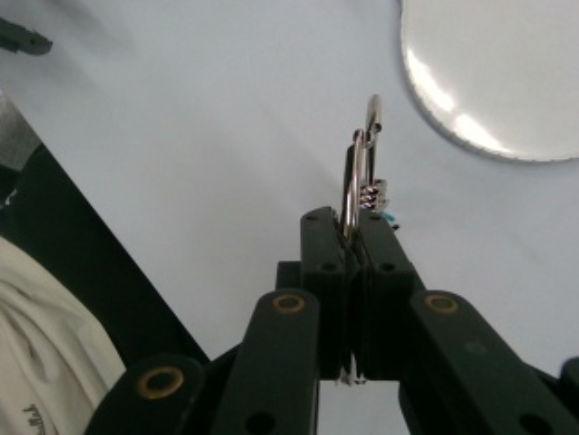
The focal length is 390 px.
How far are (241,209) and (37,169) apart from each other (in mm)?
303

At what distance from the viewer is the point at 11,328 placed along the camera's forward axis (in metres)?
0.401

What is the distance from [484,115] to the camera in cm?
23.9

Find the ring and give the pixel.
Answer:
(357, 178)

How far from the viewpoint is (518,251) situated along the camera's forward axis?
0.813 feet

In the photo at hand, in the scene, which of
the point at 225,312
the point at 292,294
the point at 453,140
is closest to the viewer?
the point at 292,294

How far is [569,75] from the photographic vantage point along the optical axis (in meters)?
0.226

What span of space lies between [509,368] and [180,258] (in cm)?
28.8

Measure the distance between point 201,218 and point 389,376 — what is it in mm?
246

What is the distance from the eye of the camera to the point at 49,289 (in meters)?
0.430

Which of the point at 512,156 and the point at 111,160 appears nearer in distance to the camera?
the point at 512,156

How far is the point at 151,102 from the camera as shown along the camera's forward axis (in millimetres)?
317

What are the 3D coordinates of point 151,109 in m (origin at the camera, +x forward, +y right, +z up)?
(0.317, -0.110, 0.086)

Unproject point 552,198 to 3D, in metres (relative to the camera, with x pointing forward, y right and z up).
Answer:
(0.241, 0.167, 0.012)

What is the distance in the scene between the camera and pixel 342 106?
10.82 inches

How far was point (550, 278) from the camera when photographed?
0.798 ft

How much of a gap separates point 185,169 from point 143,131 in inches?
1.90

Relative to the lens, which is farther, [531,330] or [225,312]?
[225,312]
